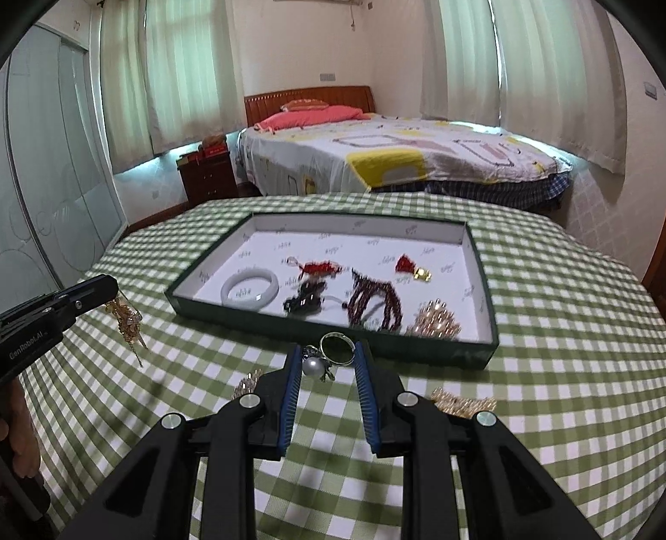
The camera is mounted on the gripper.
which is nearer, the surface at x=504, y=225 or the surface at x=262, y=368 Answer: the surface at x=262, y=368
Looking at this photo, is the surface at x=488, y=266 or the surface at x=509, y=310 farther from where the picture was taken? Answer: the surface at x=488, y=266
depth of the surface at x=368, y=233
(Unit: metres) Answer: about 0.372 metres
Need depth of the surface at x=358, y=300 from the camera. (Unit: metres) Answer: about 0.261 metres
